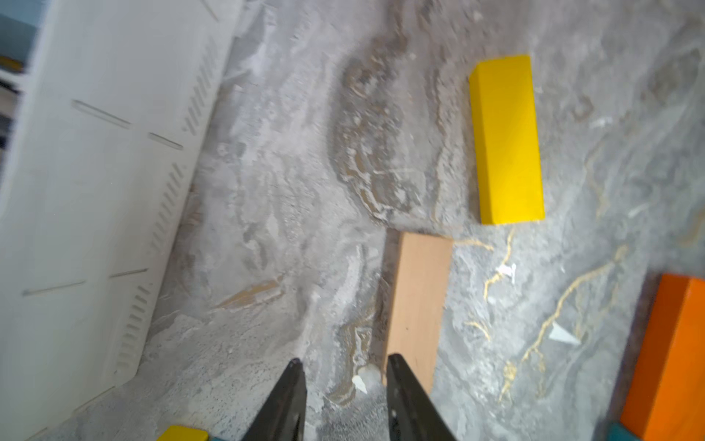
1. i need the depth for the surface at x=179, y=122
about 146 millimetres
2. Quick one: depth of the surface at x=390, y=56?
about 164 millimetres
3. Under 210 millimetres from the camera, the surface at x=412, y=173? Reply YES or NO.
YES
